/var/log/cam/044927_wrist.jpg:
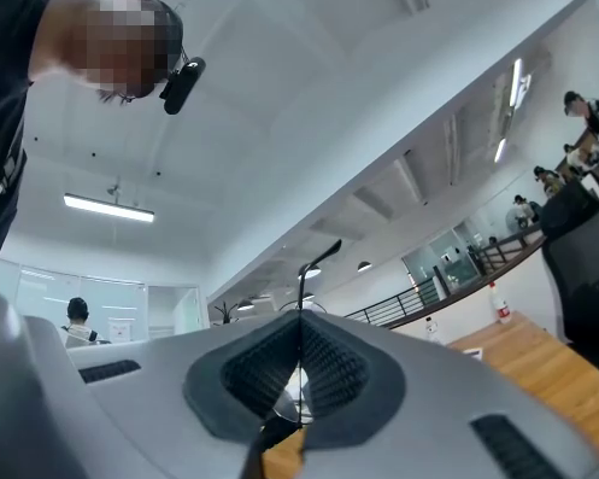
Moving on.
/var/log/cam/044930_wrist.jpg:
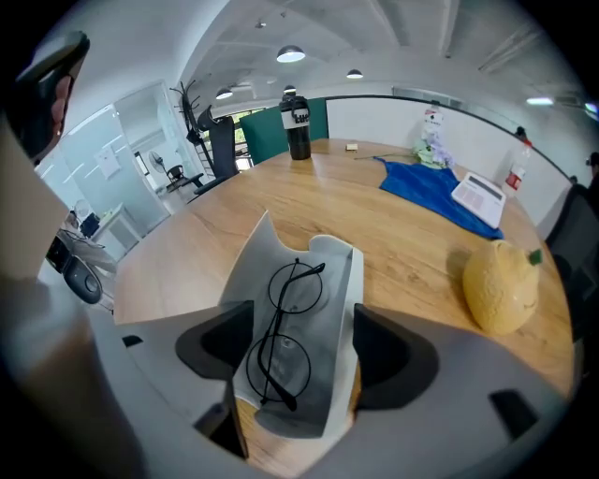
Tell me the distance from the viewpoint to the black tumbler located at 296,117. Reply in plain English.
Estimated at 0.32 meters.

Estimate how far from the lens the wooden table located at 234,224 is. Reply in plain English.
Estimated at 0.23 meters.

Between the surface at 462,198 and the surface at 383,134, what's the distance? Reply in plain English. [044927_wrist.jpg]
About 4.93 meters apart.

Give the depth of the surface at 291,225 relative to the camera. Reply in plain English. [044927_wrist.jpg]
1.87 meters or so.

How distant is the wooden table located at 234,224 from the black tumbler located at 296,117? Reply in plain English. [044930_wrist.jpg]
Estimated: 0.34 meters.

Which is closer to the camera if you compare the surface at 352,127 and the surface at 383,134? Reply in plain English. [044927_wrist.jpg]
The surface at 383,134, I think.

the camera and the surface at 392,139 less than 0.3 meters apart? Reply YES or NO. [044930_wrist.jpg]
NO

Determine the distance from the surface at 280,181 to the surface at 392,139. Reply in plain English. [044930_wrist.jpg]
Just about 0.55 meters.

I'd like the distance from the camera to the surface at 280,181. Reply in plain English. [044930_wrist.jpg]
The depth is 0.33 meters.

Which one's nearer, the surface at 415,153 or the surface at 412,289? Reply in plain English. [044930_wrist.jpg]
The surface at 412,289 is closer.

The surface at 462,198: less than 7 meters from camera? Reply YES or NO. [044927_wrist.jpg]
YES

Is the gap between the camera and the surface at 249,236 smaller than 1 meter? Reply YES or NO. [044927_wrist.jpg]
NO

